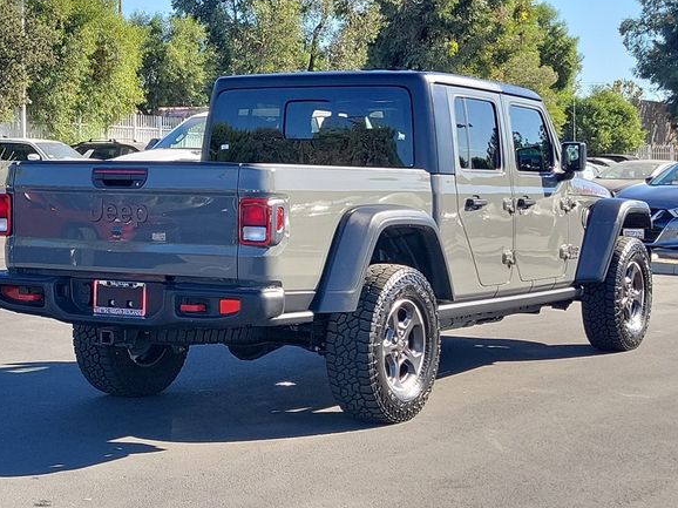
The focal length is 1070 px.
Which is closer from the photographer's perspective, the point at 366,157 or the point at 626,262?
the point at 366,157

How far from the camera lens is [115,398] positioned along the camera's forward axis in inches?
281

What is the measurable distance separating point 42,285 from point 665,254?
11612mm

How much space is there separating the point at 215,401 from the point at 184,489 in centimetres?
194

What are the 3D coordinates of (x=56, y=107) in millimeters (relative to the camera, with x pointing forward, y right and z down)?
(32596, -8590, -4464)

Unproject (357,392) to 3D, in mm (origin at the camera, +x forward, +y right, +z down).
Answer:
(6109, 103, 787)

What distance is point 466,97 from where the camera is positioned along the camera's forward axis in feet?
24.1

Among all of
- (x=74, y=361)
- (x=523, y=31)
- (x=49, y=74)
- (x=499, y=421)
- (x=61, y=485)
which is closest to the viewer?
(x=61, y=485)

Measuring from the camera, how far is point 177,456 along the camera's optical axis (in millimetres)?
5742

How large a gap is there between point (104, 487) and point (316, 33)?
34115mm

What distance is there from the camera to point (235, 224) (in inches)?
220

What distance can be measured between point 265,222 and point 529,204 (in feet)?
9.57

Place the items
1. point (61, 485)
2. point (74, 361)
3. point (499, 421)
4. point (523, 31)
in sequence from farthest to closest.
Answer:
point (523, 31) > point (74, 361) > point (499, 421) > point (61, 485)

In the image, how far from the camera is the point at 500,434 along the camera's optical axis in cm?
625

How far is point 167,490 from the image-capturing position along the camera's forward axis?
515 centimetres

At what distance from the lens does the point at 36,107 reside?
106 feet

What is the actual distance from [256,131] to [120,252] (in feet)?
7.02

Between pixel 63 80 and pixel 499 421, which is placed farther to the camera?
pixel 63 80

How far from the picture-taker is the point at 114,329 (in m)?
6.07

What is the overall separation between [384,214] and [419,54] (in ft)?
122

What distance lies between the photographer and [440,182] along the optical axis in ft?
22.5

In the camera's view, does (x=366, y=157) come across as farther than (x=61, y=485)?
Yes

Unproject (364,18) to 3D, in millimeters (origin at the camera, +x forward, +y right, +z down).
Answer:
(38064, 896, -8373)
